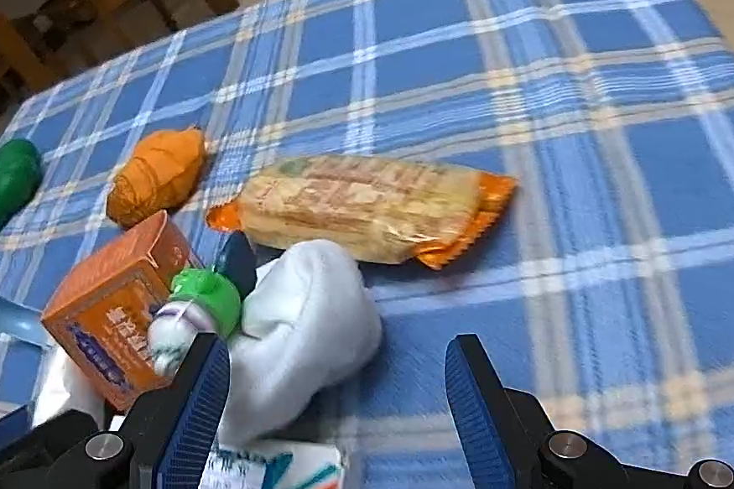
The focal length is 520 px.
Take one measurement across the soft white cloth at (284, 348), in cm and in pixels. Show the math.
Physical size ~ 3.1 cm
Opposite edges: (246, 298), (317, 390)
Apparent size = sqrt((317 - 246)**2 + (390 - 298)**2) = 116 px
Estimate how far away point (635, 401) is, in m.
0.122
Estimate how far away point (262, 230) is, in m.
0.187
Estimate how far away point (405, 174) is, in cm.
18.0
